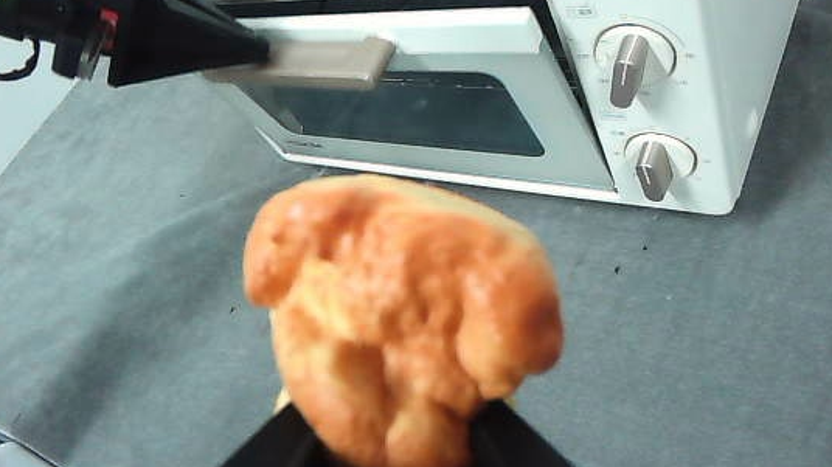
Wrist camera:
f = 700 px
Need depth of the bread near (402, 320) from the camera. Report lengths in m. Seen from the camera, the bread near (402, 320) lies at a depth of 0.089 m.
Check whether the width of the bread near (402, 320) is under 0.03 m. No.
